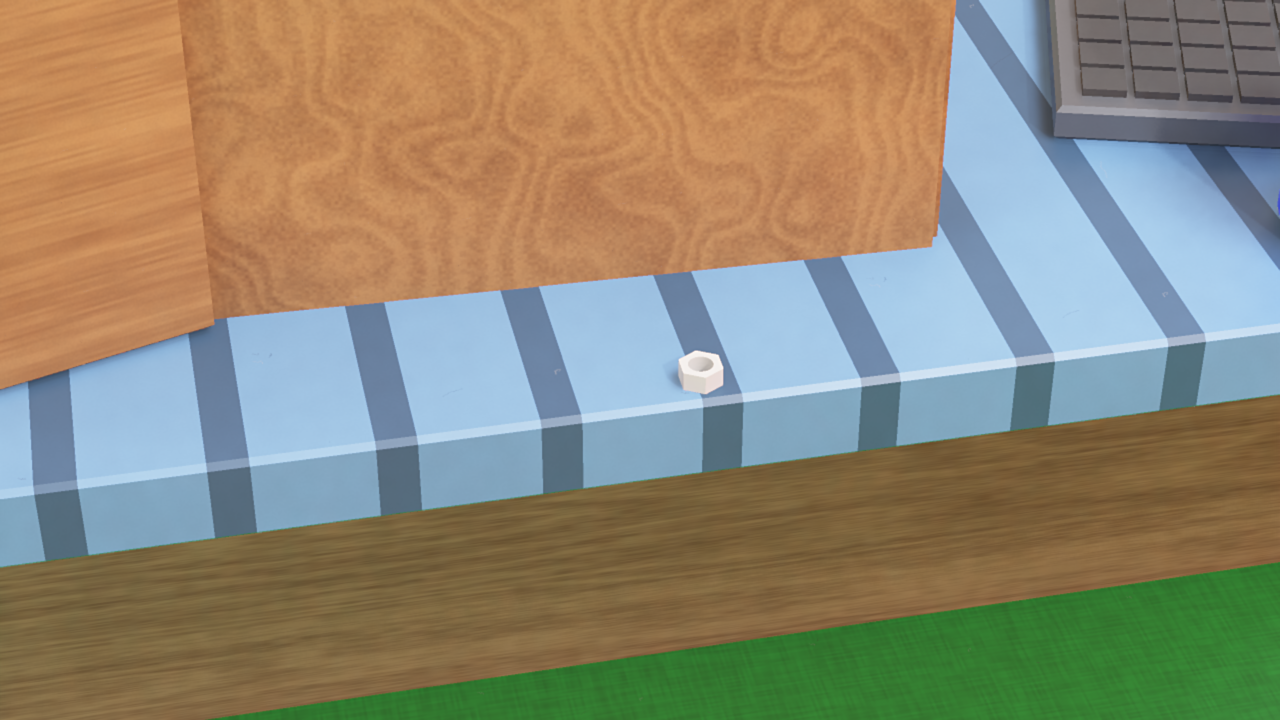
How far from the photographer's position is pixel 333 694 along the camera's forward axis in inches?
78.25

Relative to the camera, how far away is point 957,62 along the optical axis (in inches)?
39.72

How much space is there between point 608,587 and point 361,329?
1137 mm

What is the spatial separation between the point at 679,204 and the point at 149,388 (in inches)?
7.23

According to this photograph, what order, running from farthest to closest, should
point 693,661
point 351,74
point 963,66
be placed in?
point 693,661
point 963,66
point 351,74

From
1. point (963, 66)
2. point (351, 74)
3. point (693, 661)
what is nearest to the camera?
point (351, 74)

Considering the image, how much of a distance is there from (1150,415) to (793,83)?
1.202m

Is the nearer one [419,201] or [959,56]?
[419,201]

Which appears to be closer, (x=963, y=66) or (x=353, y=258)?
(x=353, y=258)

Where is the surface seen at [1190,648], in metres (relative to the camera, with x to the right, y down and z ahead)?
(0.426, 0.223, 2.039)

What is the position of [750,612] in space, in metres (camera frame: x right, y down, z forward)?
(0.085, 0.195, 2.031)

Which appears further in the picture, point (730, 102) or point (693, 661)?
point (693, 661)

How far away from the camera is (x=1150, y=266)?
2.937 ft

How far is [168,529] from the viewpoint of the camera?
816mm

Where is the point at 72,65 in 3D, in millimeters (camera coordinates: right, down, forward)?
(-169, -88, 786)

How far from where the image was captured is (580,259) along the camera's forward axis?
88.2 cm

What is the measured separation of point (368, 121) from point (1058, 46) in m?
0.291

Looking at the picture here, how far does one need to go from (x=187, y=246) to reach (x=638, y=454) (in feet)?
0.520

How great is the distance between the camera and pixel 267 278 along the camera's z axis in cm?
86.4

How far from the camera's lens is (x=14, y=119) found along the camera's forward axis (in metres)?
0.785

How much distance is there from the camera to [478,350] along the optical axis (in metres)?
0.855

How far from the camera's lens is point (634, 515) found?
194.9cm

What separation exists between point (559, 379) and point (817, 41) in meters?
0.137
